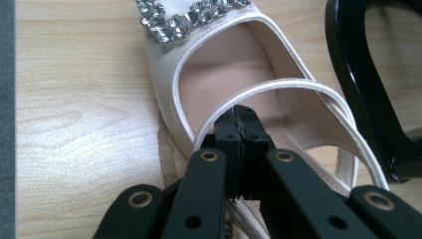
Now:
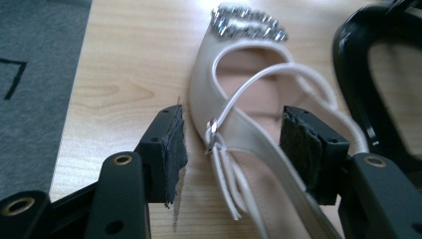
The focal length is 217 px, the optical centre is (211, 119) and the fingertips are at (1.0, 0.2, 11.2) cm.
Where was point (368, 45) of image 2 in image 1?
[363, 9]
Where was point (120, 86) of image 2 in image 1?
[82, 109]
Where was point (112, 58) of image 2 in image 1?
[64, 70]
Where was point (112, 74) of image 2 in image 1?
[68, 94]
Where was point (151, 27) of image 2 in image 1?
[109, 16]
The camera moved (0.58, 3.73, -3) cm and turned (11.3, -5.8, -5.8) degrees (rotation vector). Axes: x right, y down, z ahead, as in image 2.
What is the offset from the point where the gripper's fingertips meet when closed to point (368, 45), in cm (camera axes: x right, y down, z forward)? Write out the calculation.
Same point in image 1: (363, 9)
Lens distortion: small
Without the rotation = (363, 9) rotated by (-11.3, 5.8, 5.8) degrees = (394, 69)
Disparity in x = 394 - 368 = 26 px
Pixels from centre = 394 - 211 = 183 px
Depth = (focal length * move right - pixels from centre * move ahead) / disparity = (217 * 0.58 - 183 * (-3)) / 26 = (125.86 - (-549)) / 26 = 674.86 / 26 = 26.0 cm
Right of the camera ≈ 19.1 cm
Down from the camera ≈ -9.0 cm
From the fingertips = (right, down, depth) - fingertips = (19.1, -9.0, 26.0) - (1.0, 0.2, 11.2) = (18.1, -9.2, 14.8) cm
Between the fingers? no
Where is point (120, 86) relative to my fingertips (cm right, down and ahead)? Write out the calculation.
Same point in image 1: (82, 109)
Lens distortion: small
Without the rotation = (82, 109) rotated by (-11.3, 5.8, 5.8) degrees = (109, 140)
Disparity in y = 140 - 86 = 54 px
Pixels from centre = 140 - 119 = 21 px
Depth = (focal length * move down - pixels from centre * move ahead) / disparity = (217 * 3.73 - 21 * (-3)) / 54 = (809.41 - (-63)) / 54 = 872.41 / 54 = 16.2 cm
Right of the camera = (x - centre x) * depth / focal length = (120 - 211) * 16.2 / 217 = -6.8 cm
Down from the camera = (y - centre y) * depth / focal length = (86 - 119) * 16.2 / 217 = -2.5 cm
From the fingertips = (right, down, depth) - fingertips = (-6.8, -2.5, 16.2) - (1.0, 0.2, 11.2) = (-7.8, -2.7, 5.0) cm
Between the fingers? no
